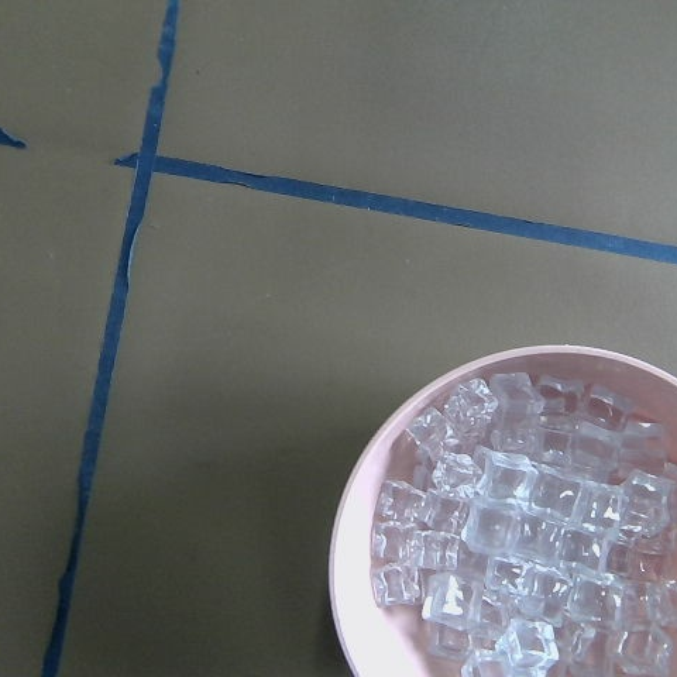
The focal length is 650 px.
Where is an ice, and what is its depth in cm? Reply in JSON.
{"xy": [452, 595], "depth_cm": 33.6}
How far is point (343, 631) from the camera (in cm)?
28.8
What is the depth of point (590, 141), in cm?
38.2
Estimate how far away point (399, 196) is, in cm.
38.6
